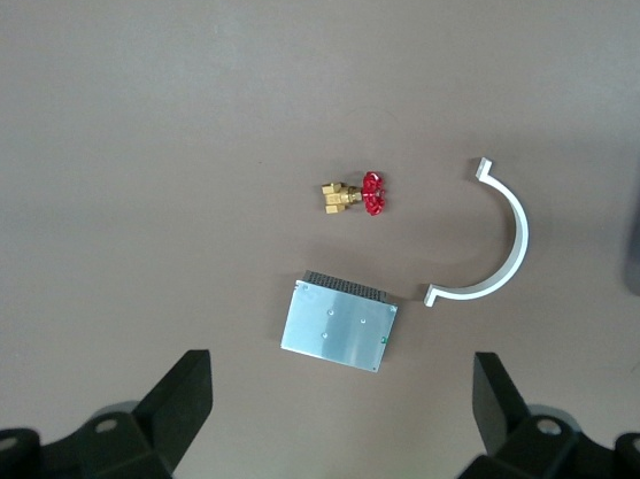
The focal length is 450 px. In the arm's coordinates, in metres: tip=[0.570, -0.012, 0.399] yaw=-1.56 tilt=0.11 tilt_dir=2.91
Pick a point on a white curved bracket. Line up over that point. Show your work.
White curved bracket: pixel (462, 294)
Going straight down, the gripper lands at: (369, 202)
Offset right in the picture ≈ 0.115 m
Offset up in the picture ≈ -0.125 m
Picture right, in the arm's axes = (cos(yaw), sin(yaw)) = (cos(-1.56), sin(-1.56)) = (0.011, -1.000)
Picture up, in the arm's axes = (-sin(yaw), cos(yaw)) = (1.000, 0.011)
Move = offset right × picture right + offset up × picture up = 0.115 × (0.011, -1.000) + (-0.125) × (1.000, 0.011) = (-0.124, -0.116) m
Target = tip + move = (0.570, -0.012) + (-0.124, -0.116) = (0.446, -0.128) m
Length of the move = √((-0.124)² + (-0.116)²) = 0.170 m
Lined up before moving (within 0.02 m)? 0.170 ≥ 0.02, so no
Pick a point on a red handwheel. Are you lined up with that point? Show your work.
Red handwheel: pixel (372, 192)
Going straight down, the gripper lands at: (369, 202)
Offset right in the picture ≈ 0.004 m
Offset up in the picture ≈ 0.012 m
Picture right, in the arm's axes = (cos(yaw), sin(yaw)) = (cos(-1.56), sin(-1.56)) = (0.011, -1.000)
Picture up, in the arm's axes = (-sin(yaw), cos(yaw)) = (1.000, 0.011)
Move = offset right × picture right + offset up × picture up = 0.004 × (0.011, -1.000) + 0.012 × (1.000, 0.011) = (0.012, -0.004) m
Target = tip + move = (0.570, -0.012) + (0.012, -0.004) = (0.582, -0.016) m
Length of the move = √(0.012² + (-0.004)²) = 0.013 m
Lined up (within 0.02 m)? 0.013 < 0.02, so yes
